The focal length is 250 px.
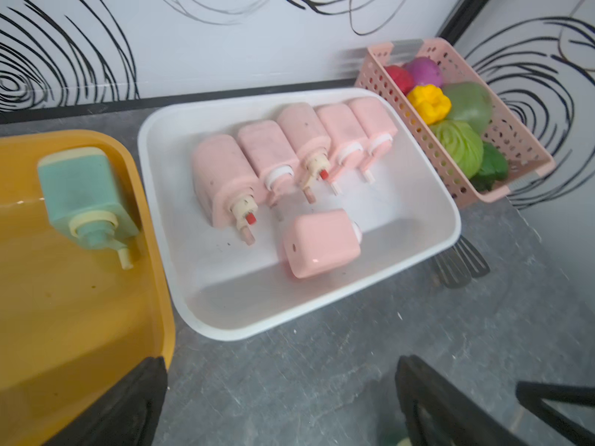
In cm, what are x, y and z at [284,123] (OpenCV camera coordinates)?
(-1.7, -11.3, 30.3)

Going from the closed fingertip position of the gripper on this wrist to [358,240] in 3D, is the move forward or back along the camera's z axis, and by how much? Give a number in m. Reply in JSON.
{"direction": "forward", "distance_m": 0.177}

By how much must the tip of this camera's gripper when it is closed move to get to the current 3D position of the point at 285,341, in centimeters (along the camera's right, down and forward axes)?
(-0.7, 7.4, 18.5)

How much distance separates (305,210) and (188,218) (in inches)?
6.12

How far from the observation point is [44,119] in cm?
31.4

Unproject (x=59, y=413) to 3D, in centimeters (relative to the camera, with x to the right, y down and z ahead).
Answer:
(-20.4, 15.3, 19.6)

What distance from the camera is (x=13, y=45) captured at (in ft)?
0.874

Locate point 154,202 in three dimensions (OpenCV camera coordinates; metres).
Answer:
(-0.134, -0.018, 0.222)

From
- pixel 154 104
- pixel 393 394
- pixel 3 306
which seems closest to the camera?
pixel 3 306

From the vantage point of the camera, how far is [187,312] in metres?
0.195

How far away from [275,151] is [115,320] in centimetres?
23.2

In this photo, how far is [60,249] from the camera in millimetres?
241

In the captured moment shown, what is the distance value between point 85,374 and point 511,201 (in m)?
0.740

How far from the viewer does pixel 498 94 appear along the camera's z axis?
0.531 meters

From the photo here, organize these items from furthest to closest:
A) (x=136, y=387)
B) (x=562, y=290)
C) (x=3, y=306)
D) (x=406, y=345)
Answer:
(x=562, y=290)
(x=406, y=345)
(x=3, y=306)
(x=136, y=387)

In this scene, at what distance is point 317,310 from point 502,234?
0.367 meters

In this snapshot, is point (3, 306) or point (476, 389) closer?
point (3, 306)

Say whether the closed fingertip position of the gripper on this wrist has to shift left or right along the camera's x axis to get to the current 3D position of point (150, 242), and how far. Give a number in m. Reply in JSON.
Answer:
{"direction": "left", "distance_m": 0.122}

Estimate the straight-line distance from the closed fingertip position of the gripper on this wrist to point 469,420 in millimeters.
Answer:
58

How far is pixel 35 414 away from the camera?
0.191 meters

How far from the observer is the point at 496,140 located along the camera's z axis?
48.6cm

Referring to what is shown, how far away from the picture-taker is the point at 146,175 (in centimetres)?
23.1

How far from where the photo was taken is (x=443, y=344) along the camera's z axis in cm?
33.8

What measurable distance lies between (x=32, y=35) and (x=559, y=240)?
863mm

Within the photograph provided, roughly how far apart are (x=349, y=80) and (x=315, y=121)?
306mm

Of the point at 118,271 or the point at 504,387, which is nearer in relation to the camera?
the point at 118,271

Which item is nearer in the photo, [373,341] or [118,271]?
[118,271]
